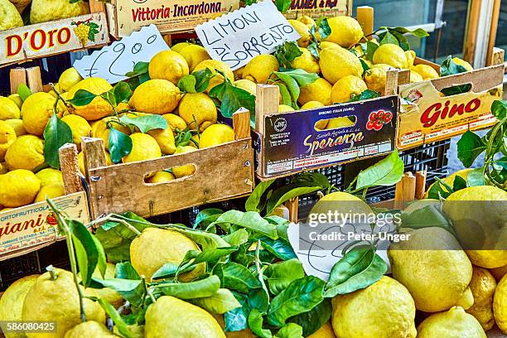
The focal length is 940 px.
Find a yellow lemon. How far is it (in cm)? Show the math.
Pixel: (156, 97)
Opposite edges: (130, 99), (181, 94)
Span in the image = √((181 - 130)² + (99 - 94)²) = 51 px
Actual span ≈ 9.3 cm
Distance = focal length · actual span / span in the image = 940 · 9.3 / 51 = 171.4 cm
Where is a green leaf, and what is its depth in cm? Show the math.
Pixel: (359, 278)
Opposite edges: (325, 296), (386, 264)
Span in the image = √((386 - 325)² + (296 - 264)²) = 69 px
Actual span ≈ 9.5 cm
Distance = focal length · actual span / span in the image = 940 · 9.5 / 69 = 129.4 cm
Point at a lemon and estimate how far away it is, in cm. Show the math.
Pixel: (432, 268)
Opposite edges: (409, 233), (456, 304)
Span in the image = √((456 - 409)² + (304 - 233)²) = 85 px
Actual span ≈ 12.0 cm
Distance = focal length · actual span / span in the image = 940 · 12.0 / 85 = 132.7 cm
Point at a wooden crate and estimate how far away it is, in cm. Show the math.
Pixel: (174, 194)
Opposite edges: (89, 190), (252, 162)
Span in the image = √((252 - 89)² + (190 - 162)²) = 165 px
Actual span ≈ 27.4 cm
Distance = focal length · actual span / span in the image = 940 · 27.4 / 165 = 156.1 cm
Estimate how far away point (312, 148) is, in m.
1.667
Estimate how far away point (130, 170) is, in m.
1.507
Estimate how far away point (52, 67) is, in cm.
213.1
